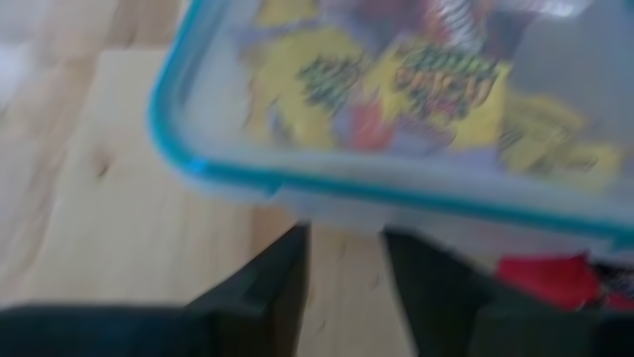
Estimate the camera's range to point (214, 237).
I'd say 15.7 cm.
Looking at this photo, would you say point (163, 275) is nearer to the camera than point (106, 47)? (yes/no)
Yes
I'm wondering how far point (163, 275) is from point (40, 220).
About 7.0 cm.
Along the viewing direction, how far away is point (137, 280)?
It's about 14.8 cm away.
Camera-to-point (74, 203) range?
Maybe 16.1 cm.
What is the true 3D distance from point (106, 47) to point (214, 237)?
Around 14.9 cm.
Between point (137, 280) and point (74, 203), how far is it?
Close to 5.4 cm.
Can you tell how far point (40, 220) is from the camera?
Somewhere near 15.7 cm.
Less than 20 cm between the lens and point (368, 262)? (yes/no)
Yes
